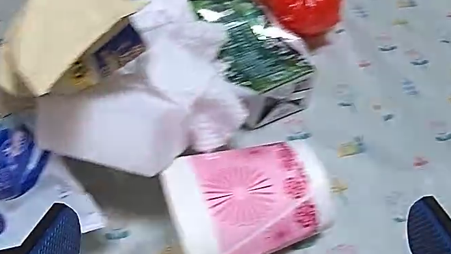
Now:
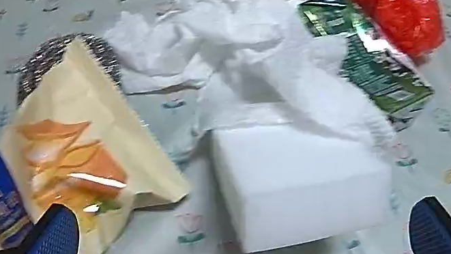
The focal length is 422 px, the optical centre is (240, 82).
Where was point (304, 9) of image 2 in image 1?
[194, 3]
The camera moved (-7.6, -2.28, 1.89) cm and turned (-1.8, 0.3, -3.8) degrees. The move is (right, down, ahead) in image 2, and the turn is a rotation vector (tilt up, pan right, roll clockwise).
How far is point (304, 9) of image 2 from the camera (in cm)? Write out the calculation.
Match in image 1: (194, 3)
Lens distortion: small
Without the rotation = (194, 3) rotated by (1.8, -0.3, 3.8) degrees = (197, -14)
Parallax in x = 197 - 304 = -107 px
Pixels from centre = 197 - 240 = -43 px
Depth = (focal length × move right - pixels from centre × move ahead) / parallax = (422 × (-7.6) - (-43) × 1.89) / (-107) = (-3207.2 - (-81.27)) / (-107) = -3125.93 / (-107) = 29.2 cm
